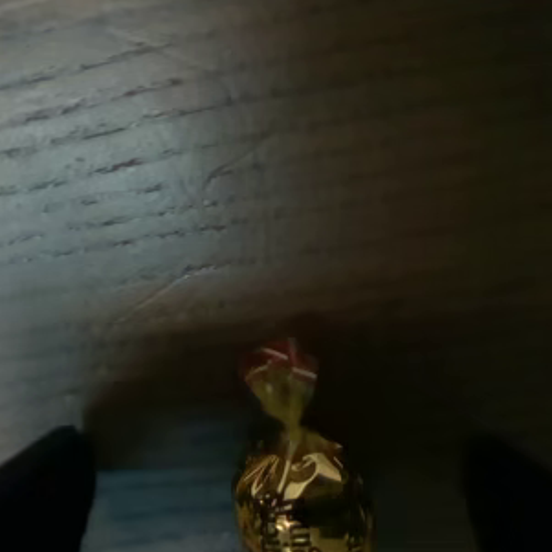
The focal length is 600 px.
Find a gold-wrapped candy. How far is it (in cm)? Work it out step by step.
Pixel: (299, 499)
Endpoints: (240, 475), (341, 450)
Size in pixels = √((341 - 240)² + (475 - 450)²) = 104 px
True size ≈ 1.6 cm
Depth = focal length · true size / size in pixels = 600 · 1.6 / 104 = 9.2 cm
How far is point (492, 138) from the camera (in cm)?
9.2
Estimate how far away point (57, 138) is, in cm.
9.0
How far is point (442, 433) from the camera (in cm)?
10.1
